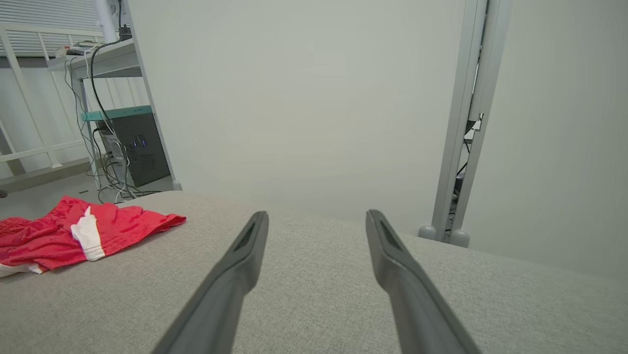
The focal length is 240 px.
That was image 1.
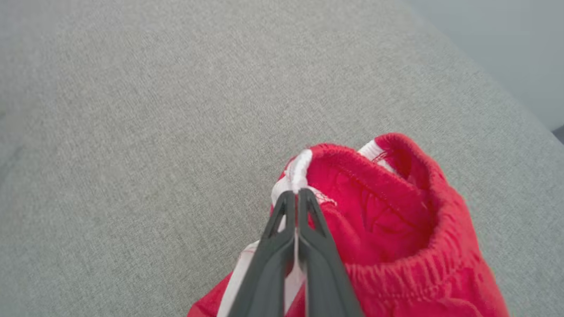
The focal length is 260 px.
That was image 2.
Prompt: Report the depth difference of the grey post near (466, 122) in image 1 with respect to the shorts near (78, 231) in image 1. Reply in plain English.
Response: 18.2 cm more distance.

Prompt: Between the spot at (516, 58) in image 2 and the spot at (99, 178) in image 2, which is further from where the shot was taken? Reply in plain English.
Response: The spot at (516, 58) in image 2, by depth.

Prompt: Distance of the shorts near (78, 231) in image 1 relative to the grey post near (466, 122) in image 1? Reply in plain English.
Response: Close to 66.6 cm.

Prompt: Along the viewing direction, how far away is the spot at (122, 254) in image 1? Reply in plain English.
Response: The spot at (122, 254) in image 1 sits about 30.5 cm away.

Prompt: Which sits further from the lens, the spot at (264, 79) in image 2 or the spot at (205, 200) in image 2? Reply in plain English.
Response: The spot at (264, 79) in image 2 is further.

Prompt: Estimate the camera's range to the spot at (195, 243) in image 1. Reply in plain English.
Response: Close to 32.2 cm.

